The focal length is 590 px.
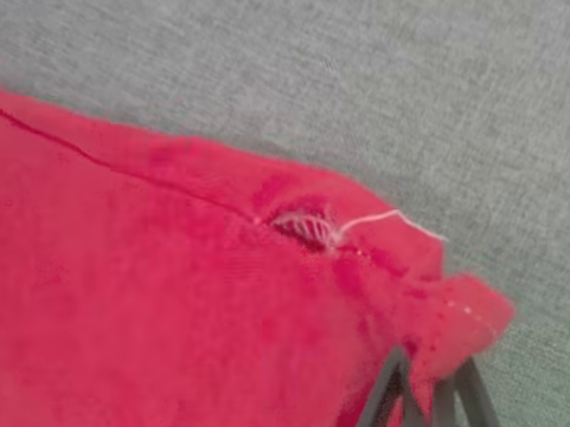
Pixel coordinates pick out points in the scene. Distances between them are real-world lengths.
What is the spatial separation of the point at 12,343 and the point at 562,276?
0.443 ft

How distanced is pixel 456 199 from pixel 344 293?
0.133 feet

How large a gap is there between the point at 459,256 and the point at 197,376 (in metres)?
0.07

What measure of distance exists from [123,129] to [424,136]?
0.256 ft

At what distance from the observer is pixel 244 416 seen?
0.438 feet

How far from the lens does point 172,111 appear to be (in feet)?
0.57

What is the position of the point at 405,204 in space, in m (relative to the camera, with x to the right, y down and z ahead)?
(0.031, -0.003, 0.151)

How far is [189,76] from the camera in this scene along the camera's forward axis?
0.580 feet

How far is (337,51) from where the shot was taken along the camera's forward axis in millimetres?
170

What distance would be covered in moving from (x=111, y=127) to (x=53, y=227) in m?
0.03

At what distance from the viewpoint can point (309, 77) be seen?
169 millimetres

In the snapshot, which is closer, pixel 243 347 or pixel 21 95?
pixel 243 347

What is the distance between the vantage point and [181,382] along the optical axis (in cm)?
14.0

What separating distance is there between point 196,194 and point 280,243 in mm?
25

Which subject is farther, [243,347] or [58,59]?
[58,59]

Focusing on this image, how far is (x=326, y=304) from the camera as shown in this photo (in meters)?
0.14

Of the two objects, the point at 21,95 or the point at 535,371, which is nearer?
the point at 535,371

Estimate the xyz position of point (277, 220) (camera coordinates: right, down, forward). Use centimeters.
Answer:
(-0.1, 0.2, 14.6)

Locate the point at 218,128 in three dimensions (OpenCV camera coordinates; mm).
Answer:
(-17, -23, 169)

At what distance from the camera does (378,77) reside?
0.540 feet

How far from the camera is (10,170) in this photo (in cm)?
16.7
